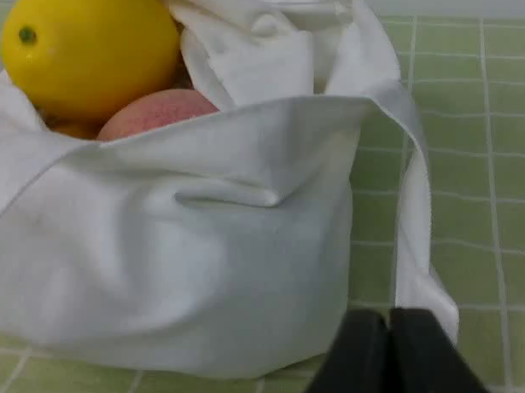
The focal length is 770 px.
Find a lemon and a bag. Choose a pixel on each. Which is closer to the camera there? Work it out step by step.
Lemon: at (90, 35), depth ≈ 32.2 cm
Bag: at (143, 251), depth ≈ 24.5 cm
Compare the depths: 24.5 < 32.2
Closer to the camera: bag
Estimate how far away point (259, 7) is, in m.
0.342
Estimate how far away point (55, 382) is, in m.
0.305
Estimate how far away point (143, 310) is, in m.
0.243
